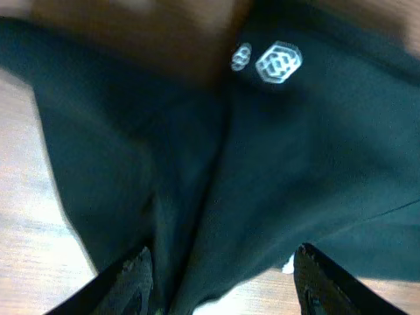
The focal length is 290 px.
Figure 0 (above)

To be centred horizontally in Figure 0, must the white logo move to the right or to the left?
Left.
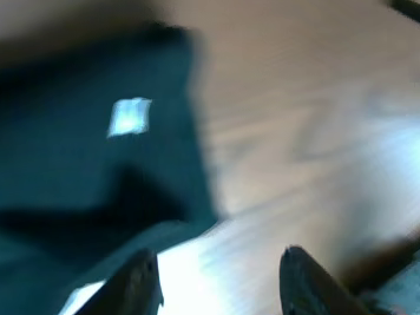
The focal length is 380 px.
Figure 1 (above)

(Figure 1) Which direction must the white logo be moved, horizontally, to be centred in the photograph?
Right.
